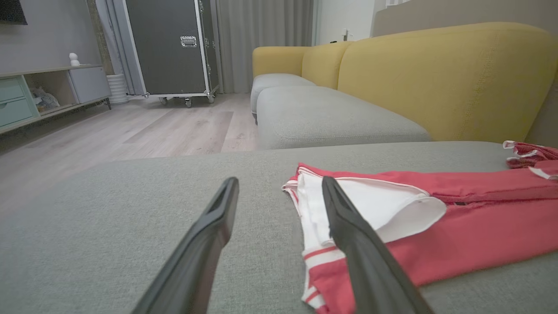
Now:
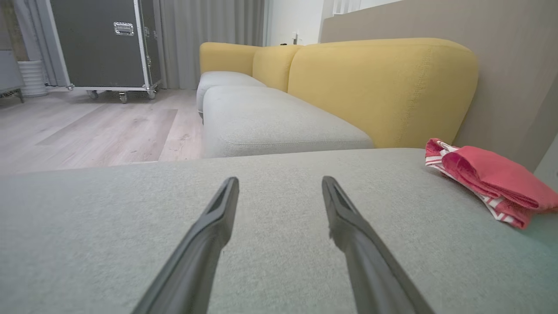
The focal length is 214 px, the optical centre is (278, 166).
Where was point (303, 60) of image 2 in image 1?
[354, 56]
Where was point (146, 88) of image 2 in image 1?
[207, 93]
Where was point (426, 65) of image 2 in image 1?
[492, 52]
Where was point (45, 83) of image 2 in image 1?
[126, 93]
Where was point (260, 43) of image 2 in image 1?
[309, 44]
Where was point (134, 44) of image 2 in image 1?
[197, 54]
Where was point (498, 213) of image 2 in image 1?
out of view
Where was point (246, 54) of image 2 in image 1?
[295, 55]
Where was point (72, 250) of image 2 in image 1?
[180, 208]
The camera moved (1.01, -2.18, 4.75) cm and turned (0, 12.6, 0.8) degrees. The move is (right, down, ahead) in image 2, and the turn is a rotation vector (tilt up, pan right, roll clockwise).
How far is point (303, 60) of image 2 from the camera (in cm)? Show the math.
Same point in image 1: (354, 56)
Lens distortion: small
Corrected for the turn = (354, 56) rotated by (0, -12.6, -0.8) degrees = (303, 61)
Disparity in y = 61 - 60 = 1 px, too small to triangulate
Depth by eye: about 137.3 cm
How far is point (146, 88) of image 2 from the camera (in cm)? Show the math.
Same point in image 1: (207, 93)
Lens distortion: small
Corrected for the turn = (207, 93) rotated by (0, -12.6, -0.8) degrees = (148, 87)
Disparity in x = 148 - 146 = 2 px, too small to triangulate
Depth by eye: about 214.8 cm
